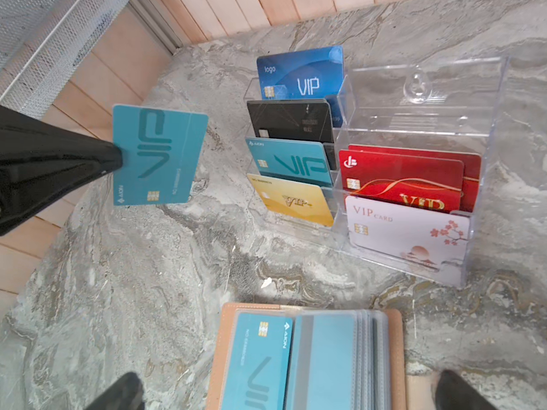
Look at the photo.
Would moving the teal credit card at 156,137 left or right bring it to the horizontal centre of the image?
Right
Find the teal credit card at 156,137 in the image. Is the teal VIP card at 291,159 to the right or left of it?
Right
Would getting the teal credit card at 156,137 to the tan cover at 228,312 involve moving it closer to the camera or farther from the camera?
Farther
